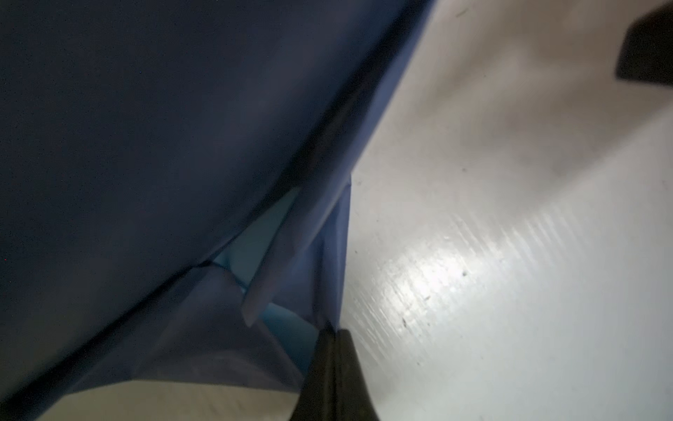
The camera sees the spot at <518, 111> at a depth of 10.0 centimeters.
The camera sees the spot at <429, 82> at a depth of 9.9 centimeters.
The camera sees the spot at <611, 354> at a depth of 10.3 centimeters.
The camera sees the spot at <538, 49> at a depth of 10.1 centimeters.
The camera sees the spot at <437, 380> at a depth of 10.0 centimeters.
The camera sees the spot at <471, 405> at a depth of 10.1 centimeters.
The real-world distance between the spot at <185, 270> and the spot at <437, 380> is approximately 11.2 centimeters.
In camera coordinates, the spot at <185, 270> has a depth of 9.1 centimeters.
